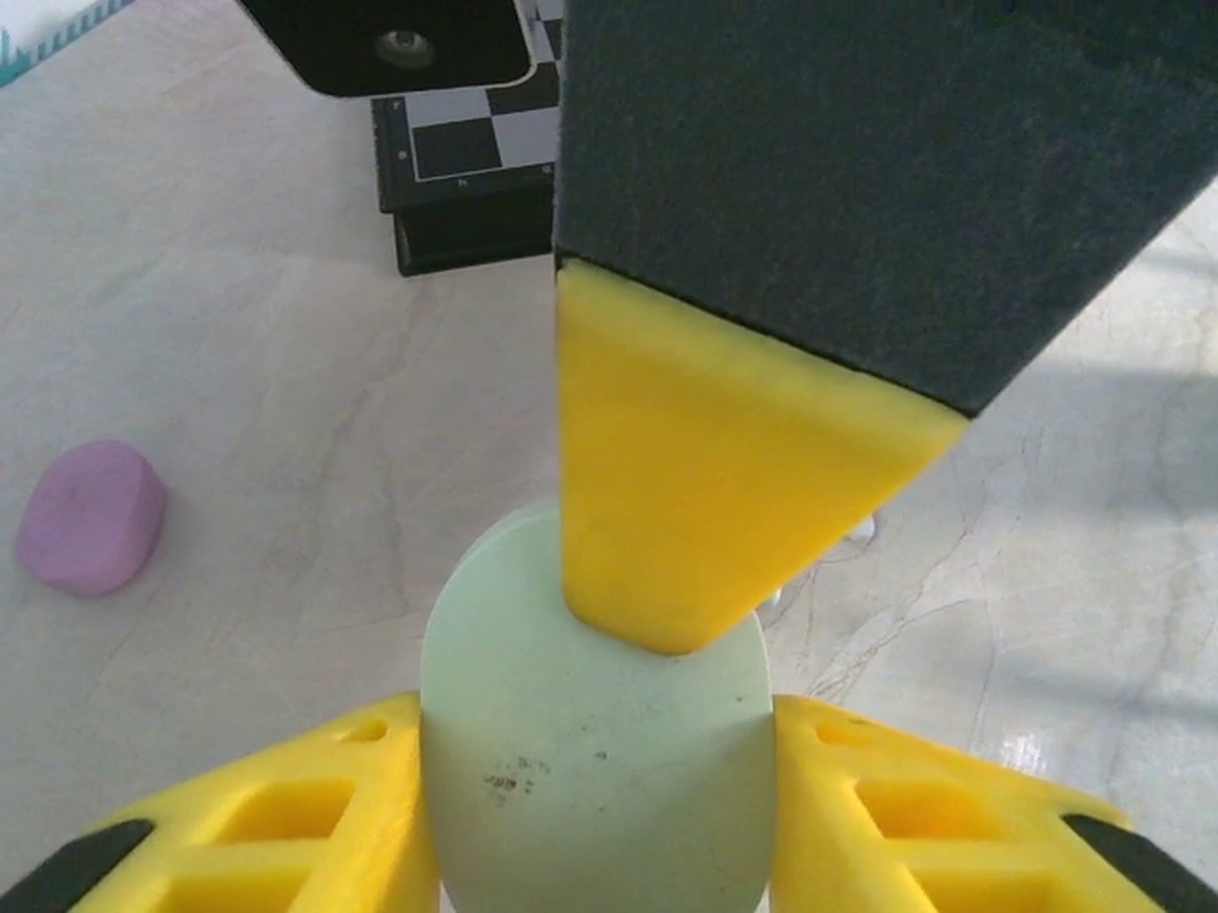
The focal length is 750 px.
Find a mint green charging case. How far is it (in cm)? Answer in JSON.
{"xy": [594, 752], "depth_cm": 7.8}
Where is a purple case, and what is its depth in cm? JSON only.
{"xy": [92, 514], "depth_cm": 27.4}
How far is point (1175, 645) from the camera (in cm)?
27.3
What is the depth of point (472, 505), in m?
0.305
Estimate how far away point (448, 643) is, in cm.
8.0
